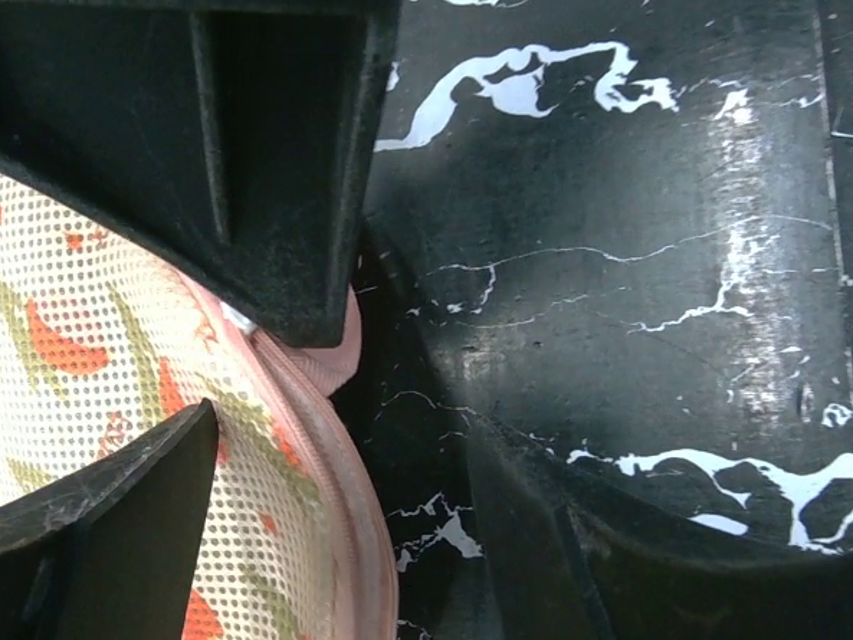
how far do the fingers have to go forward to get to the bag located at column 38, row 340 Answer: 1.3 inches
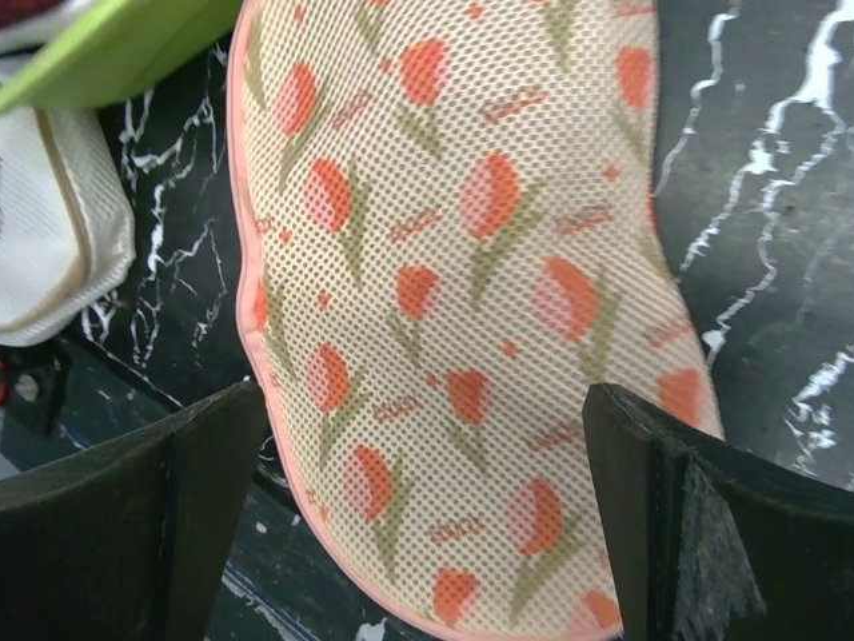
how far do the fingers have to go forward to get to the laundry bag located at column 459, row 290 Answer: 2.5 inches
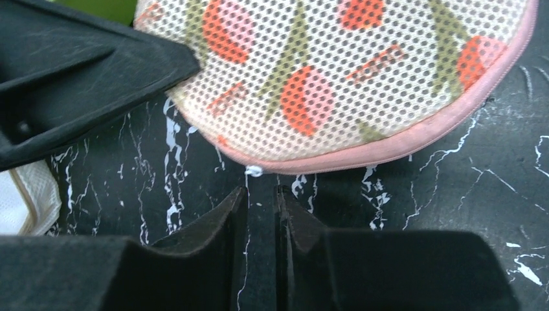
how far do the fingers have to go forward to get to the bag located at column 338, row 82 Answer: 0.4 inches
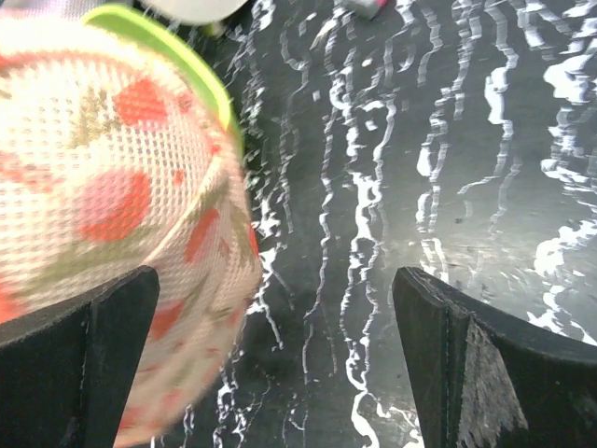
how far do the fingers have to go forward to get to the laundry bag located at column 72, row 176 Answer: 0.5 inches
